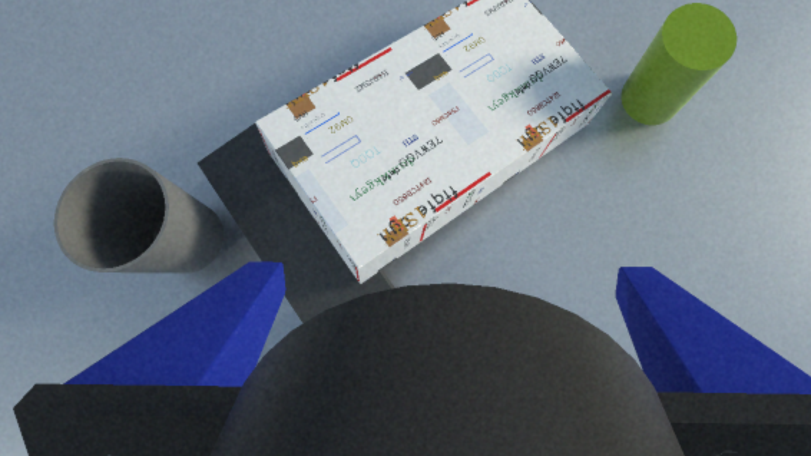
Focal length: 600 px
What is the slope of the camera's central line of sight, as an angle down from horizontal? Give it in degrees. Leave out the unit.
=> 79
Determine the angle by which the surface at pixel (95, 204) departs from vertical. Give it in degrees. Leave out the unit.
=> 4
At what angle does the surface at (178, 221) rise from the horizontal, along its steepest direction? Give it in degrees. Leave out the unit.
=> 86
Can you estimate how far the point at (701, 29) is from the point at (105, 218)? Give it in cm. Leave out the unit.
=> 31
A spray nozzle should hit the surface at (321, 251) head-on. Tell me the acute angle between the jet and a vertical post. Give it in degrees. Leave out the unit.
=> 0
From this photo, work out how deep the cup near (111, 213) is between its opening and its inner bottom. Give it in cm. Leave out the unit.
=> 7
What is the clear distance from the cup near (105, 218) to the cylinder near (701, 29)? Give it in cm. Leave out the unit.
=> 24
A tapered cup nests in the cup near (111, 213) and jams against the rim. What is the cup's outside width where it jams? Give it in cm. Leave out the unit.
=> 5
